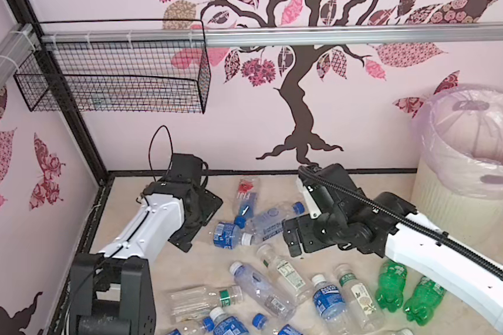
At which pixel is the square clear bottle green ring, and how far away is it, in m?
(191, 303), 0.953 m
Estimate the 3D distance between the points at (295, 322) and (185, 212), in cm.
38.5
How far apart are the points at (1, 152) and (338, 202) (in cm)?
68.3
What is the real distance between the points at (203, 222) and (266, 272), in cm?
20.1
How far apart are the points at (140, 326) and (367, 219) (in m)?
0.325
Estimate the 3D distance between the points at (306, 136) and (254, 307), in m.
0.504
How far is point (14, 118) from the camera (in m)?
0.837
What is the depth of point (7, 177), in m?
0.856
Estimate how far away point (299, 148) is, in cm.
123.0
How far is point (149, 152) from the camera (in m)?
0.905
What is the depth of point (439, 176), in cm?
93.2
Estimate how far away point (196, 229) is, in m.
0.891
